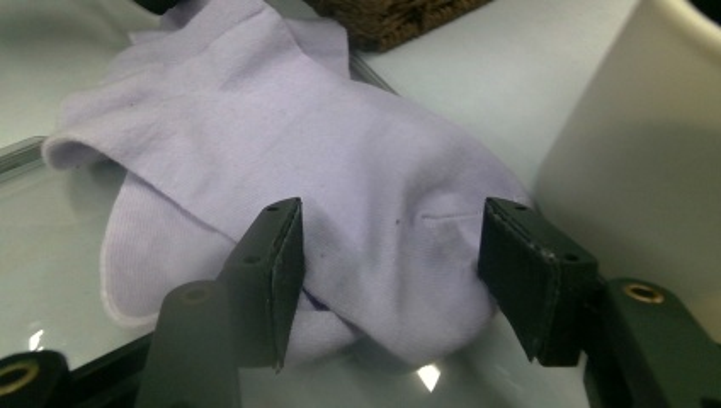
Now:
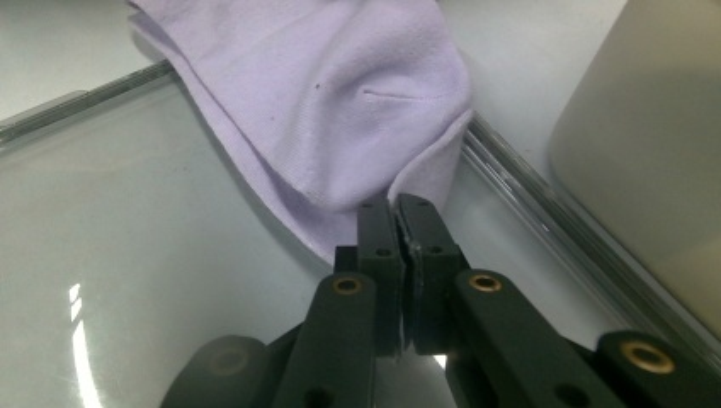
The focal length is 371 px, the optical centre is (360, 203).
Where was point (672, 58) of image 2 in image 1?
[664, 114]
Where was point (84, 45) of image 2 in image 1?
[46, 84]
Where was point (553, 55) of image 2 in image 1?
[533, 95]
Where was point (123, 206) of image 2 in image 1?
[81, 262]
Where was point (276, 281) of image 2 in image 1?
hidden
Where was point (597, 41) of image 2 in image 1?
[575, 81]
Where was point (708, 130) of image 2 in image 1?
[705, 186]
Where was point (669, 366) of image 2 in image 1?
on the gripper
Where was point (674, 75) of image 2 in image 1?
[667, 130]
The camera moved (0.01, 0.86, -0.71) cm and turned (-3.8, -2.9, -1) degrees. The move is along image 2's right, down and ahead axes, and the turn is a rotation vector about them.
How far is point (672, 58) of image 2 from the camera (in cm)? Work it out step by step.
Match in image 1: (664, 114)
Lens distortion: small
Corrected for the turn = (664, 114) rotated by (3.8, 2.9, 1) degrees = (705, 89)
Disparity in x = 705 - 672 = 33 px
Pixels from centre = 705 - 360 = 345 px
Depth = (focal length · move right - pixels from centre · move ahead) / disparity = (371 · 0.01 - 345 · (-0.71)) / 33 = (3.71 - (-244.95)) / 33 = 248.66 / 33 = 7.5 cm
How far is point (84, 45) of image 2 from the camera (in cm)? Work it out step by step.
Match in image 1: (46, 84)
Lens distortion: small
Corrected for the turn = (46, 84) rotated by (3.8, 2.9, 1) degrees = (72, 56)
Disparity in x = 72 - 84 = -12 px
Pixels from centre = 72 - 360 = -288 px
Depth = (focal length · move right - pixels from centre · move ahead) / disparity = (371 · 0.01 - (-288) · (-0.71)) / (-12) = (3.71 - 204.48) / (-12) = -200.77 / (-12) = 16.7 cm
